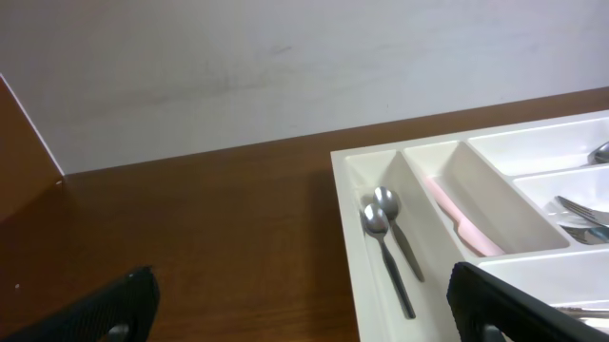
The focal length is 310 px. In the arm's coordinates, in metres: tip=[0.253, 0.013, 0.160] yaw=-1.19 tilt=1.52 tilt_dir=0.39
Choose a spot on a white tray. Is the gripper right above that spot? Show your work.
White tray: at (557, 271)
Going straight down, the gripper lands: below the image
Error right in the image ≈ 0.173 m
Error up in the image ≈ 0.101 m
Image right, in the arm's axes = (cos(yaw), sin(yaw)) = (cos(-1.19), sin(-1.19)) = (0.372, -0.928)
Image up, in the arm's axes = (-sin(yaw), cos(yaw)) = (0.928, 0.372)
Move = error right × image right + error up × image up = 0.173 × (0.372, -0.928) + 0.101 × (0.928, 0.372) = (0.158, -0.123) m
Target = tip + move = (0.253, 0.013) + (0.158, -0.123) = (0.411, -0.110) m
Length of the move = √(0.158² + (-0.123)²) = 0.200 m
Lined up (within 0.02 m)? 0.200 ≥ 0.02, so no
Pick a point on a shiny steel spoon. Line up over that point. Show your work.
Shiny steel spoon: at (375, 218)
Going straight down, the gripper lands: below the image
Error right in the image ≈ 0.054 m
Error up in the image ≈ 0.208 m
Image right, in the arm's axes = (cos(yaw), sin(yaw)) = (cos(-1.19), sin(-1.19)) = (0.372, -0.928)
Image up, in the arm's axes = (-sin(yaw), cos(yaw)) = (0.928, 0.372)
Move = error right × image right + error up × image up = 0.054 × (0.372, -0.928) + 0.208 × (0.928, 0.372) = (0.213, 0.027) m
Target = tip + move = (0.253, 0.013) + (0.213, 0.027) = (0.466, 0.040) m
Length of the move = √(0.213² + 0.027²) = 0.215 m
Lined up before the move (within 0.02 m)? 0.215 ≥ 0.02, so no
